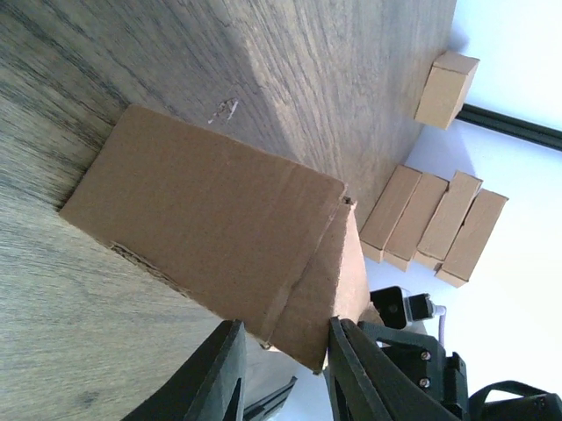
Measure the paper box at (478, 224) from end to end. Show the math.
True size ≈ 19.3 cm
Edge pixels: (449, 282), (495, 193)
Size in the image = √((495 - 449)² + (282 - 193)²) = 100 px
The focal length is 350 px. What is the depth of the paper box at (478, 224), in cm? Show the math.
Depth = focal length · true size / size in the image = 350 · 19.3 / 100 = 67.5 cm
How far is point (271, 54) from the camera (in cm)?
19.4
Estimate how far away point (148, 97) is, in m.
0.137
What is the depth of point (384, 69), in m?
0.377
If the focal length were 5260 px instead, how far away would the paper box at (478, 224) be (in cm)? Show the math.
Depth = focal length · true size / size in the image = 5260 · 19.3 / 100 = 1015.2 cm
